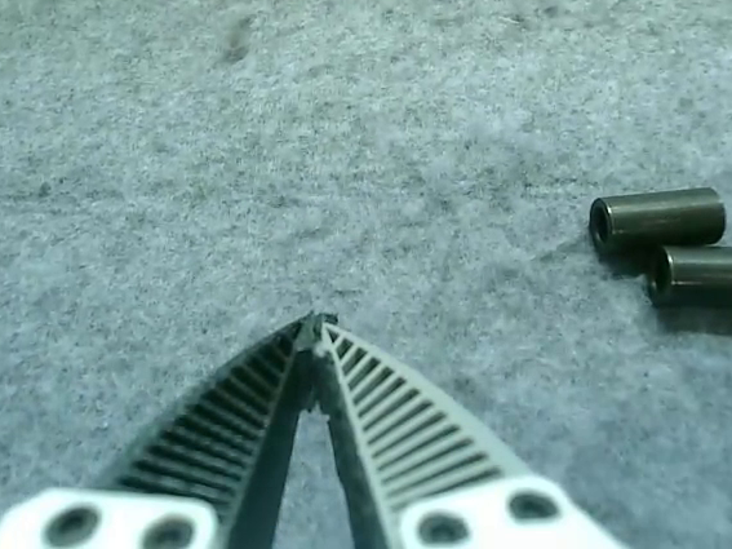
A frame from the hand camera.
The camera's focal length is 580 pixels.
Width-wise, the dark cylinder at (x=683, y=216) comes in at 1.6 centimeters.
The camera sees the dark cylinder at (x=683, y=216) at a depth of 17.7 centimeters.
